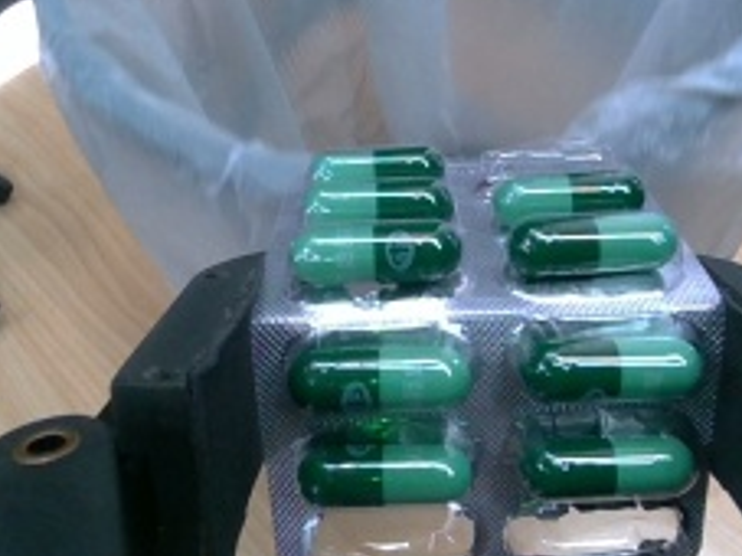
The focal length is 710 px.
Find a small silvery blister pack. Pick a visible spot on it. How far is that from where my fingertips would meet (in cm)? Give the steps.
Where the fingertips would meet: at (470, 305), depth ≈ 11.2 cm
Small silvery blister pack: at (488, 312), depth ≈ 8.4 cm
Forward = object depth - fingertip depth = 8.4 - 11.2 = -2.8 cm
Right of the fingertips ≈ 0.0 cm
Down from the fingertips ≈ -0.1 cm
Total distance = √(forward² + right² + down²) = √((-2.8)² + 0.0² + (-0.1)²) = 2.8 cm
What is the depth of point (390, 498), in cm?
8.2
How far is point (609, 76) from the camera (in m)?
0.321
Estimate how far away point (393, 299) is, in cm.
8.6
